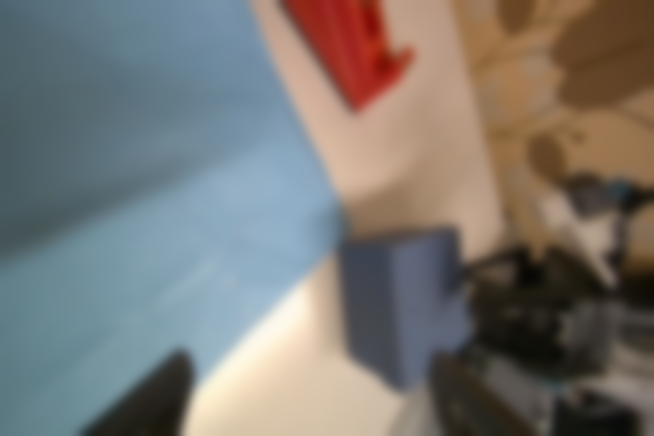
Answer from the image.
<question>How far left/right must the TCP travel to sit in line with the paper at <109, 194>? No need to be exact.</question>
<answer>Left by 13 cm</answer>
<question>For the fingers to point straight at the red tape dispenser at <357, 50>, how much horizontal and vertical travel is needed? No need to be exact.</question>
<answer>Right by 5 cm / up by 12 cm</answer>
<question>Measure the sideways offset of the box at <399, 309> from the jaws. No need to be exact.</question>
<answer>Right by 8 cm</answer>
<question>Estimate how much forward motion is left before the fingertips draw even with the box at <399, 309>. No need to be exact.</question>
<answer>11 cm</answer>
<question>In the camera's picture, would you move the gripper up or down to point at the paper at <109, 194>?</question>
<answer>Up</answer>
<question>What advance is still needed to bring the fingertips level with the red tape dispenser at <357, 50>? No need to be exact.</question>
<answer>23 cm</answer>
